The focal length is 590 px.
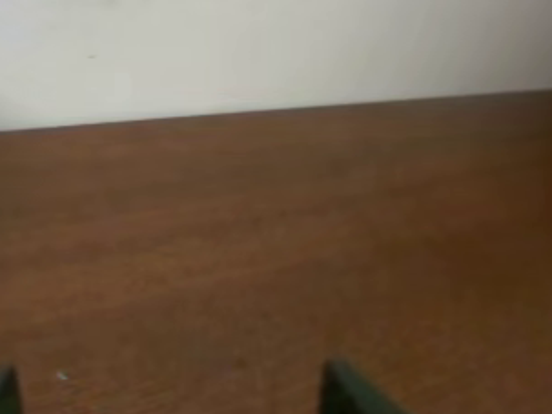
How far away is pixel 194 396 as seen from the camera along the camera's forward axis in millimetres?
288

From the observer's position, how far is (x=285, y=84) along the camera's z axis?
48.6 cm

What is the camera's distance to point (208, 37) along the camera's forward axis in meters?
0.406

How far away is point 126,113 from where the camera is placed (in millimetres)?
420

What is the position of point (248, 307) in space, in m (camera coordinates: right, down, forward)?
(-0.017, 0.056, 0.340)

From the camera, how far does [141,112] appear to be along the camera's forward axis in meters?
0.426

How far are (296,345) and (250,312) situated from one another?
3.0 cm

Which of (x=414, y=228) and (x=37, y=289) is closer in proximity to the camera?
(x=37, y=289)

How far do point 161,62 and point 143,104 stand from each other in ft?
0.120

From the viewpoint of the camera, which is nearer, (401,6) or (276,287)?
(276,287)

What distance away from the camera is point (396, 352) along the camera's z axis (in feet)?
1.168

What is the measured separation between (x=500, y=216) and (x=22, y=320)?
1.215 feet

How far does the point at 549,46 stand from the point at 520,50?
43mm

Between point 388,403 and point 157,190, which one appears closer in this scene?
point 388,403

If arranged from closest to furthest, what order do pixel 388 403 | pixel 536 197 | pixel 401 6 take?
pixel 388 403 < pixel 401 6 < pixel 536 197

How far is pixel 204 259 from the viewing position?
1.156ft

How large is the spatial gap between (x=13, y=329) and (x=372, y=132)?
1.143ft

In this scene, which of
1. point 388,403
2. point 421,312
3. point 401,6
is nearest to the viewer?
point 388,403

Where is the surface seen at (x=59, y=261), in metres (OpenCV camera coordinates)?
(-0.119, 0.030, 0.313)

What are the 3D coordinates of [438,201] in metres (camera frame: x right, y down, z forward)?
(0.122, -0.005, 0.482)

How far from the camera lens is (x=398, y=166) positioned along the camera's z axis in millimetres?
497

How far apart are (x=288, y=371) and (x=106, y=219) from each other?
13.5cm

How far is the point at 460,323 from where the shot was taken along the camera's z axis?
39.2 centimetres
